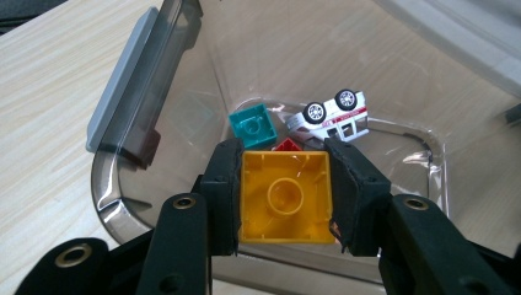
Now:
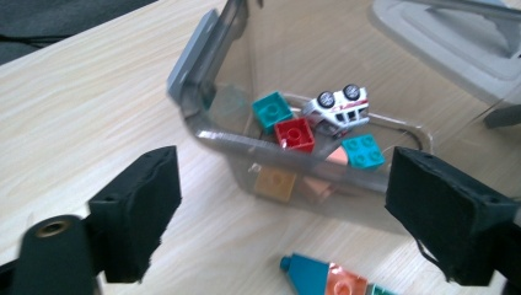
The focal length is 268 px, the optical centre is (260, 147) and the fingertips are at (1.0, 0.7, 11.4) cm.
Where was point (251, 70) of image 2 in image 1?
[216, 71]
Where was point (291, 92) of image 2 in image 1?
[274, 94]
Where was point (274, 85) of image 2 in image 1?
[251, 87]
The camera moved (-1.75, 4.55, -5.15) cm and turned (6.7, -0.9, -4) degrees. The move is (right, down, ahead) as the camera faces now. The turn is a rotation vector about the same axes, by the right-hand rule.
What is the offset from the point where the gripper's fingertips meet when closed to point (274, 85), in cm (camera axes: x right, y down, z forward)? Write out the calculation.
Same point in image 1: (251, 87)
Lens distortion: small
Without the rotation = (251, 87) rotated by (-6.7, 0.9, 4) degrees = (258, 119)
Disparity in y = 119 - 85 = 34 px
Pixels from centre = 119 - 147 = -28 px
Depth = (focal length * move down - pixels from centre * move ahead) / disparity = (268 * 4.55 - (-28) * (-5.15)) / 34 = (1219.4 - 144.2) / 34 = 1075.2 / 34 = 31.6 cm
Right of the camera = (x - centre x) * depth / focal length = (274 - 260) * 31.6 / 268 = 1.7 cm
Down from the camera = (y - centre y) * depth / focal length = (85 - 147) * 31.6 / 268 = -7.3 cm
Offset = (right, down, depth) - fingertips = (1.7, -7.3, 31.6) - (1.0, 0.7, 11.4) = (0.7, -8.0, 20.2) cm
If I closed now, would that point be between the fingertips? no
